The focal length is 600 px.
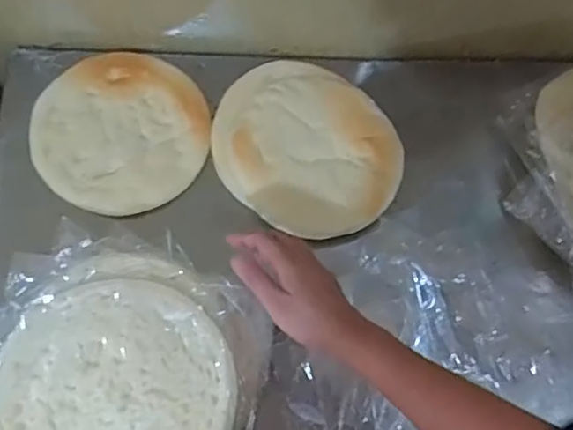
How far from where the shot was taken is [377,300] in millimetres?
598

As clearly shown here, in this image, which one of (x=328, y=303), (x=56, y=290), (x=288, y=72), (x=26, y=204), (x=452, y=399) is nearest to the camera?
(x=452, y=399)

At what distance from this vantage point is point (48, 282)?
538 mm

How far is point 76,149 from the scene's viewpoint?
0.684 metres

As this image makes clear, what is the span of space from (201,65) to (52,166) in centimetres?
22.9

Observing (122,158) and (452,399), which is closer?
(452,399)

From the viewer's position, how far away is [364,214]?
0.672 meters

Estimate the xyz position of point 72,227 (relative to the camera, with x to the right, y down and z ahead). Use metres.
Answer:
(-0.208, 0.012, 0.578)

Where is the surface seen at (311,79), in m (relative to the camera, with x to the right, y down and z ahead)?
(0.030, -0.164, 0.721)

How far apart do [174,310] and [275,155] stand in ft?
0.743

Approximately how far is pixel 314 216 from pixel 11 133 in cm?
36.1

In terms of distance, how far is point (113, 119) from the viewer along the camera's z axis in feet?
2.284

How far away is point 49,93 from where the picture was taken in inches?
27.49

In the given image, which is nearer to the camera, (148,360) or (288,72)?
(148,360)

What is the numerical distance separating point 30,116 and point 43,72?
0.217 ft

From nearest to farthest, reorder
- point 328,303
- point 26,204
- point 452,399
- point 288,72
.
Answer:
point 452,399 → point 328,303 → point 26,204 → point 288,72

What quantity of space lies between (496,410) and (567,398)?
0.874 feet

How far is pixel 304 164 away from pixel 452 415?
342 mm

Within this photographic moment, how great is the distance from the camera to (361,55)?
770 mm

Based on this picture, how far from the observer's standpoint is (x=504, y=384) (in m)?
0.631

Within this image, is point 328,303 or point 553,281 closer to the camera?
point 328,303

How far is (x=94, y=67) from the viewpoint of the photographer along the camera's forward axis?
710 mm

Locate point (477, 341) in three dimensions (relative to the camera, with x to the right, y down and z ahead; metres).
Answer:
(0.200, 0.133, 0.624)
